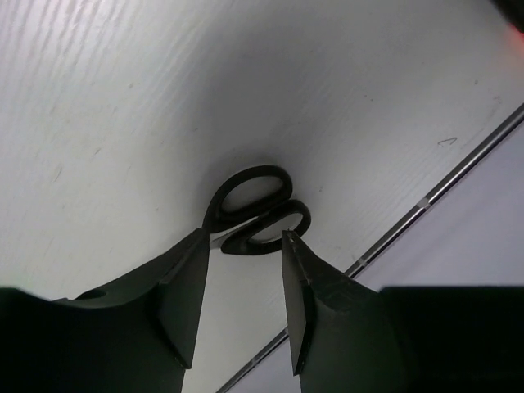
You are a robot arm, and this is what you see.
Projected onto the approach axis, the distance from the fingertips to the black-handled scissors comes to 35 mm.
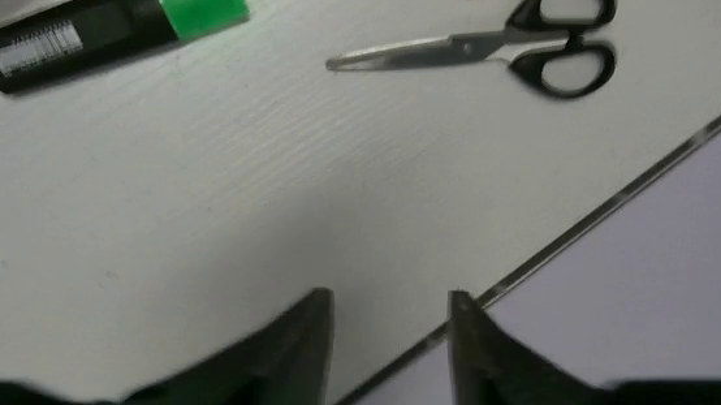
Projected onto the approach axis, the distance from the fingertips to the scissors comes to 172 mm.
